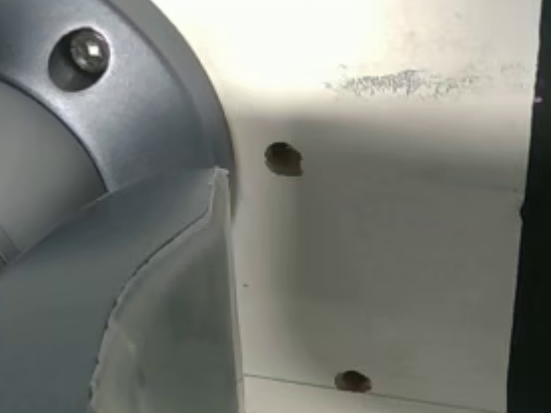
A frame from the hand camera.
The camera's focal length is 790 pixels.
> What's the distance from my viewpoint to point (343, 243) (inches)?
7.5 inches
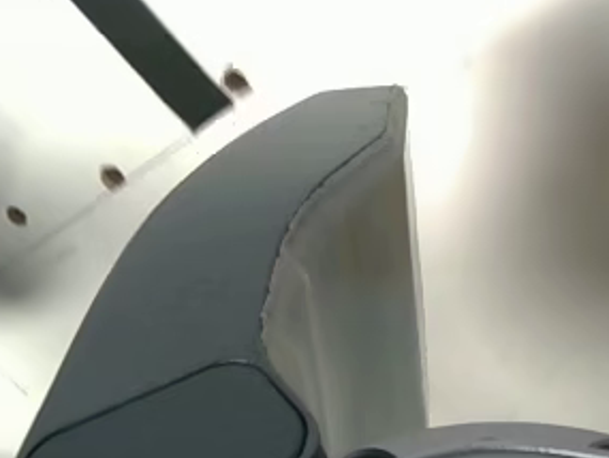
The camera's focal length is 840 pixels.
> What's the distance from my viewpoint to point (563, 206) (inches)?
8.8 inches
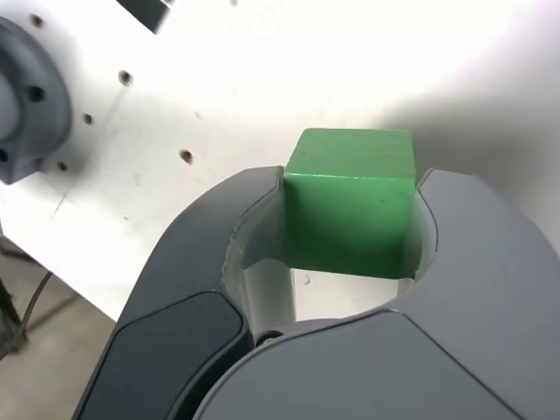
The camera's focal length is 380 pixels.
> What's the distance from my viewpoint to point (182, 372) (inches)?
2.4 inches
